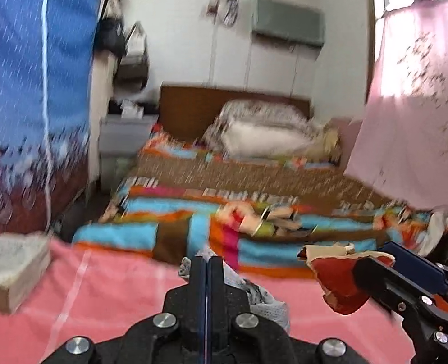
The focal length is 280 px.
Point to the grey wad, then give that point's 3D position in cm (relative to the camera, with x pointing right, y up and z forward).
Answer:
[255,293], at (1.7, -5.7, 13.3)

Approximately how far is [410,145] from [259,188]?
0.935 metres

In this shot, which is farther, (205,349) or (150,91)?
(150,91)

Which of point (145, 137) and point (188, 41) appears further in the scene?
point (188, 41)

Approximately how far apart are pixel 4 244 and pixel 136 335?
1.108 feet

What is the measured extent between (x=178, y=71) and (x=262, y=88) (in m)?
0.808

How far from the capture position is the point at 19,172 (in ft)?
2.636

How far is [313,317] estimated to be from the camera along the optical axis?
27.6 centimetres

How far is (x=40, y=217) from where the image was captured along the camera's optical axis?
988mm

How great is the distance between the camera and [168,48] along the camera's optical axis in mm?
2345

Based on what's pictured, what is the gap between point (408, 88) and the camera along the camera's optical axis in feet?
4.339

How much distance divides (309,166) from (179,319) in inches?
75.46

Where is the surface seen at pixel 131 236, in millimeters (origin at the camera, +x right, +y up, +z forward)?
(-199, -116, 566)

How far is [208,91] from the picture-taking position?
2.394 meters

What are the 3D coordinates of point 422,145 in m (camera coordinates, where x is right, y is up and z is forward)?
(1.083, 0.212, 1.221)

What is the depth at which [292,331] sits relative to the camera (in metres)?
0.249

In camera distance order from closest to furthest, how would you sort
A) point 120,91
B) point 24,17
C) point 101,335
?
point 101,335 → point 24,17 → point 120,91

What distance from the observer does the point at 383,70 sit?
5.036 feet
